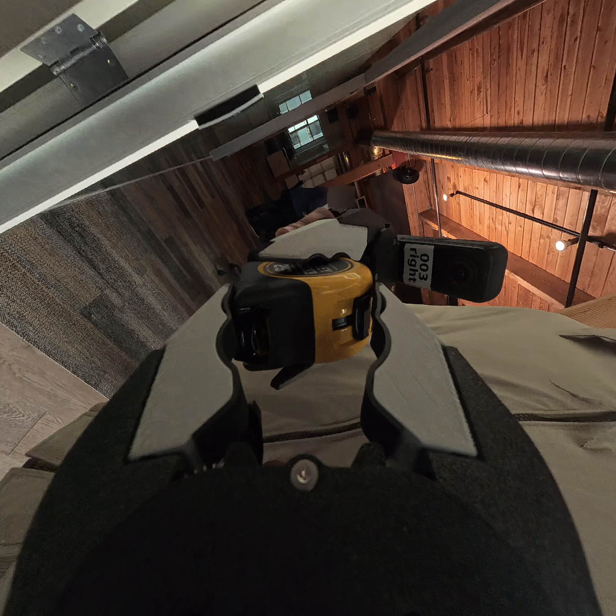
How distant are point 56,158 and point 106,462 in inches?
31.41

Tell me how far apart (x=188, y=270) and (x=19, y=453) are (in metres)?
1.637

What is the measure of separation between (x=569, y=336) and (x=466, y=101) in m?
4.475

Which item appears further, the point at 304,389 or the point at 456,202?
the point at 456,202

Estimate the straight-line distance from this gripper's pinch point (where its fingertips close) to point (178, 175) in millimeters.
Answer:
3253

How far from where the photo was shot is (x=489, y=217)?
12.339 feet

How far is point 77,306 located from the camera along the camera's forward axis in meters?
1.261

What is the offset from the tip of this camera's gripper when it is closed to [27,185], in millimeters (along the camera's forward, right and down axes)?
(436, -639, -265)

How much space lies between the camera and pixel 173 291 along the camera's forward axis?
6.551ft

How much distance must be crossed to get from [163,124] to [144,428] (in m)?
0.687

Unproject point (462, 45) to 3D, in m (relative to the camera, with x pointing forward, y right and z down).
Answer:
(3.066, 1.833, -3.120)

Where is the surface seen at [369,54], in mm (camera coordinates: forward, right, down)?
(3020, 722, -2963)

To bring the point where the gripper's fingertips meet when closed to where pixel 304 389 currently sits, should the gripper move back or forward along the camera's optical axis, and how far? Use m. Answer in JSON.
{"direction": "forward", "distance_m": 0.118}

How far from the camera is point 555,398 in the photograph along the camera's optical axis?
22.6cm

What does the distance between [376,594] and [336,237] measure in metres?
0.157

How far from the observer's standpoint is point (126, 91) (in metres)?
0.500

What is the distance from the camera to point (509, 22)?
95.00 inches

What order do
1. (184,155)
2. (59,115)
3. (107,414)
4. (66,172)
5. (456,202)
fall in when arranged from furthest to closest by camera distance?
1. (456,202)
2. (184,155)
3. (66,172)
4. (59,115)
5. (107,414)

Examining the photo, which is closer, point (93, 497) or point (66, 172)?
point (93, 497)

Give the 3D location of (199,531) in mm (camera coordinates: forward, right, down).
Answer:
(44, -19, 38)

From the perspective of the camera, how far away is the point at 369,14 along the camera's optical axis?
47.4 centimetres

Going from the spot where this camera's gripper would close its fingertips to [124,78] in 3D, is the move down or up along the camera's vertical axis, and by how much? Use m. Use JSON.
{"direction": "up", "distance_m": 0.427}

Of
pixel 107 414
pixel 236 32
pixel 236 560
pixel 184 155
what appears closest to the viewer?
pixel 236 560

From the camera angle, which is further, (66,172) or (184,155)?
(184,155)

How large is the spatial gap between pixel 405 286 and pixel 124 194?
4159 millimetres

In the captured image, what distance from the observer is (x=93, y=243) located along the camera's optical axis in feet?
4.840

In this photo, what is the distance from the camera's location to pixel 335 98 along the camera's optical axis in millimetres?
3589
